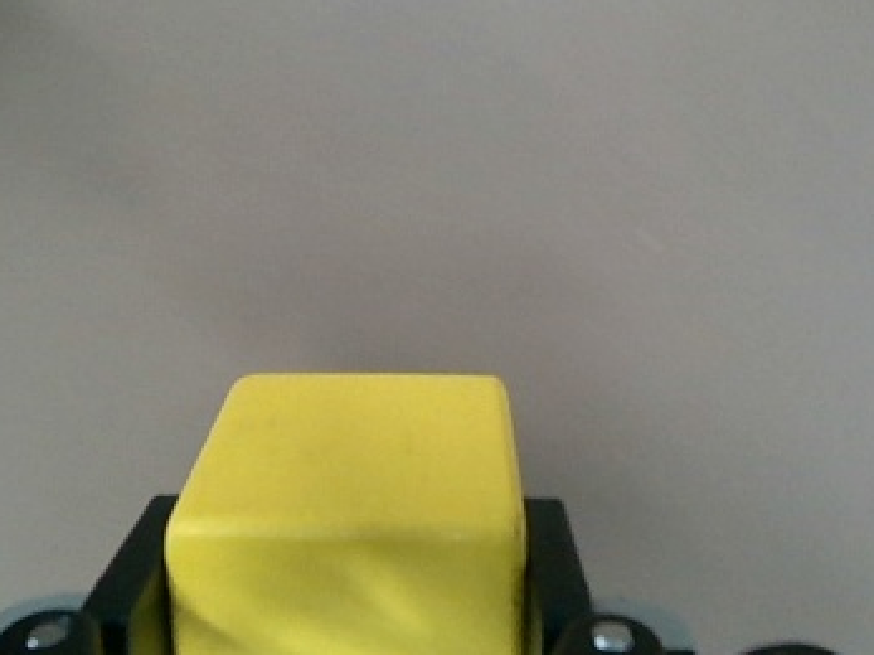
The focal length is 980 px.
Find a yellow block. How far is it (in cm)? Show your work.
Position in the image: (346, 552)
Opposite edges: (172, 586), (522, 586)
Apparent size = 522 - 172 = 350 px
Physical size: about 4.7 cm
Distance from the camera = focal length * physical size / apparent size = 980 * 4.7 / 350 = 13.2 cm
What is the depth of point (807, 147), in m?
0.35
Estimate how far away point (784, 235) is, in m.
0.36
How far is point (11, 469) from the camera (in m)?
0.39
